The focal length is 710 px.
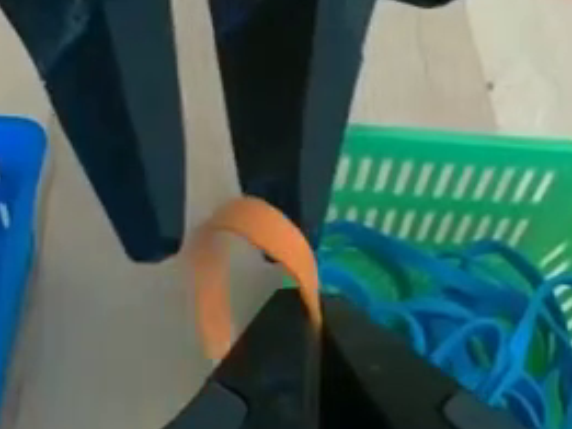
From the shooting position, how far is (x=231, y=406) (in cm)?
6.8

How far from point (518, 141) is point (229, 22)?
129 mm

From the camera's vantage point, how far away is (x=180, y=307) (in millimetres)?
254

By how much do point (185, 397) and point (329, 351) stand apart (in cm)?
16.0

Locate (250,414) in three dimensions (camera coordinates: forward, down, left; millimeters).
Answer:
(67, 19, 3)

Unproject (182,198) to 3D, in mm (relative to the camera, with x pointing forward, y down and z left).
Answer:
(102, -2, 15)

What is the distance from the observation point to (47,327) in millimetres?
244

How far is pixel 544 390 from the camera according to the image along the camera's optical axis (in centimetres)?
23.3

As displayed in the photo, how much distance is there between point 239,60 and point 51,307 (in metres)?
0.148

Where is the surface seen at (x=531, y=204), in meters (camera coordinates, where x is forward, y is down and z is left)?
(0.256, -0.004, -0.086)

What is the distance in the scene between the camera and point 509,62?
33.7 cm

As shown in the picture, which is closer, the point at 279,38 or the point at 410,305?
the point at 279,38

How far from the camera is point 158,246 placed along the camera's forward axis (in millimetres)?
100

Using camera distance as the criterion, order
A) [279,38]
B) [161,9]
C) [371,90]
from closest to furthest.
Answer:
1. [161,9]
2. [279,38]
3. [371,90]

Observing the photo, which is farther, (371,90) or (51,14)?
(371,90)

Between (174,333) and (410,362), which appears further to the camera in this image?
(174,333)

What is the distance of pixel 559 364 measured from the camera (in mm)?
236

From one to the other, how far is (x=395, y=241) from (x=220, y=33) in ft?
0.429

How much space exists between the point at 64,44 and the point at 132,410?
0.157 meters

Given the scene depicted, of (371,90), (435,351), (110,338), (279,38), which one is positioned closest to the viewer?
(279,38)

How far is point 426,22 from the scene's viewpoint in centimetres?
34.4

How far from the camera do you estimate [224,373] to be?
7.6cm
